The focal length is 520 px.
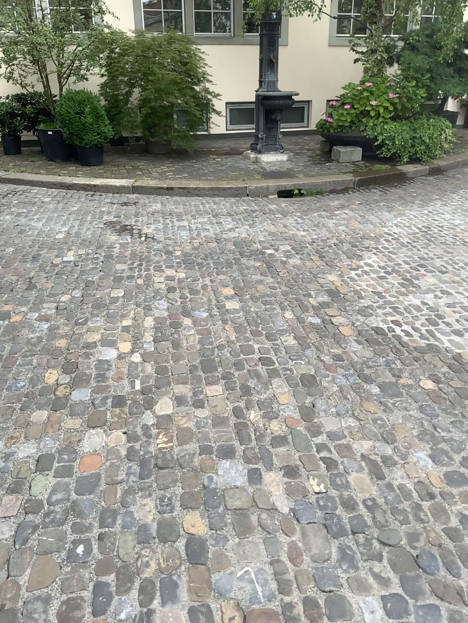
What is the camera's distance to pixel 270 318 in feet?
11.4

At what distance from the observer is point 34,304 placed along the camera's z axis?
3576 millimetres

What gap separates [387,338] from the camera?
321 centimetres

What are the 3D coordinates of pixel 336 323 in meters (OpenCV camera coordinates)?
(0.68, 0.12, 3.40)

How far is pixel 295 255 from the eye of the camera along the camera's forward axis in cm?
463

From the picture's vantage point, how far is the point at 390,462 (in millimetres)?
2207

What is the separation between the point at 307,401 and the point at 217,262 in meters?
2.06

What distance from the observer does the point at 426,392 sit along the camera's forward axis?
2.68 m

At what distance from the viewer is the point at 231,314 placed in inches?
139

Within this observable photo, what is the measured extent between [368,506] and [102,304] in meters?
2.28

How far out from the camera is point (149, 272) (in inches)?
164

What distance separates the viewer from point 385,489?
207 cm

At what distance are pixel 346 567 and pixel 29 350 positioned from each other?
209cm

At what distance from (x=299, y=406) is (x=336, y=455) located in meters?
0.38

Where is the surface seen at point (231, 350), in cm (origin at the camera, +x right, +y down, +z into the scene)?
(-1, 27, 309)

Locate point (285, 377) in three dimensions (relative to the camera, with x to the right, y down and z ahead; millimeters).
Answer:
(285, 397, 2834)
